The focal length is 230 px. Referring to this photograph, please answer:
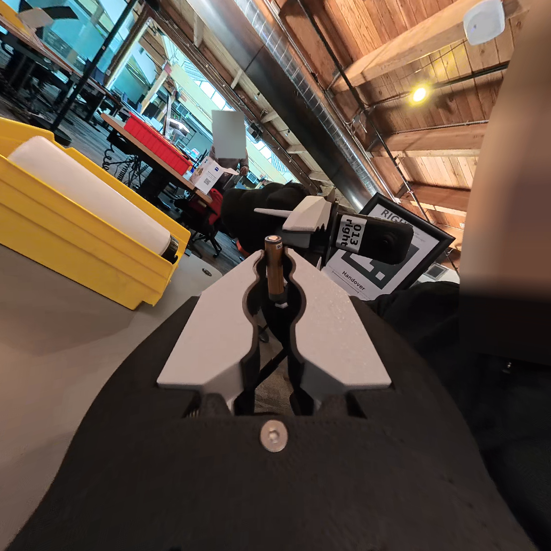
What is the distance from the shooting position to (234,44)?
10.833ft

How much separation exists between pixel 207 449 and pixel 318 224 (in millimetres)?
149

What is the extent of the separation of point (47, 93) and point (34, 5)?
6.385 feet

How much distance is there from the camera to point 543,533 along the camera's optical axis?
0.600ft

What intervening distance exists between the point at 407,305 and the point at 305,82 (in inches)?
155.46

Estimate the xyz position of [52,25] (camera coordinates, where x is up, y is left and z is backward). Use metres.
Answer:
(4.249, 3.790, -3.931)

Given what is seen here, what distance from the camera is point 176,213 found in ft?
12.202

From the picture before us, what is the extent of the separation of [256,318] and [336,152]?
11.442ft

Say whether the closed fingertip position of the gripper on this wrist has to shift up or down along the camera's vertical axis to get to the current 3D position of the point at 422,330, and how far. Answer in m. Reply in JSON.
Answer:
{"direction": "down", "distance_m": 0.102}

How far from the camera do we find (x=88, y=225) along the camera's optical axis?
0.283 meters

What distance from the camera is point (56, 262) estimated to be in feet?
0.981

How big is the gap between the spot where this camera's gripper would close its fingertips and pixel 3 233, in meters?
0.348

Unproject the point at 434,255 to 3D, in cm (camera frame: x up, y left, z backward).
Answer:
(5.4, -42.8, -62.2)

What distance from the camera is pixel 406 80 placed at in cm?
301.6

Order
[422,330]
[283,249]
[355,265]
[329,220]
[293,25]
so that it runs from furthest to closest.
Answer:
1. [293,25]
2. [355,265]
3. [422,330]
4. [329,220]
5. [283,249]

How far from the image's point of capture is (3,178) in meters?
0.250

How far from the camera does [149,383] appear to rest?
0.208 feet

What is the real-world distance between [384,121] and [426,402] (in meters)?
4.977

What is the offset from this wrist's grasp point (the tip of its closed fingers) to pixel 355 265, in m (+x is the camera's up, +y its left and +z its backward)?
(0.015, -0.242, -0.545)

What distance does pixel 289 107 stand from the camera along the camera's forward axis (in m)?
3.816

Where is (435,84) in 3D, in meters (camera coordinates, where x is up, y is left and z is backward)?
(2.292, -1.920, -2.774)

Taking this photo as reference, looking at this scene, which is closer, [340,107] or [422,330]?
[422,330]

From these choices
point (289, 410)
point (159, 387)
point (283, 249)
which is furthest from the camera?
point (289, 410)

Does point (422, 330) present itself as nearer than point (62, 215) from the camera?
No

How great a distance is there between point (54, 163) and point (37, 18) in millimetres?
3625

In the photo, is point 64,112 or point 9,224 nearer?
point 9,224

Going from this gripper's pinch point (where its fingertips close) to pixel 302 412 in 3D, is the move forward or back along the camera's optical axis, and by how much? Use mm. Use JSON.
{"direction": "forward", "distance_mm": 196}
